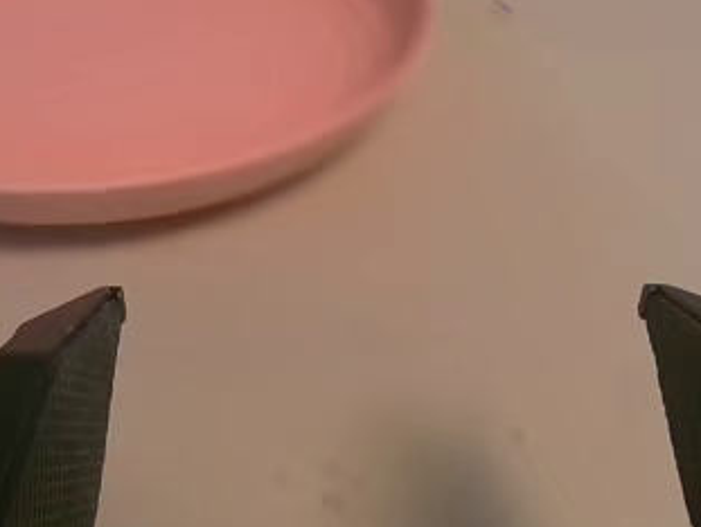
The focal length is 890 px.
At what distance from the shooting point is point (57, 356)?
0.327 feet

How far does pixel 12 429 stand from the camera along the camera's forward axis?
8.9cm

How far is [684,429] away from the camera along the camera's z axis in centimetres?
11.4

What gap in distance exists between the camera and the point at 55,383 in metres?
0.097

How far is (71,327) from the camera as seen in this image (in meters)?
0.107
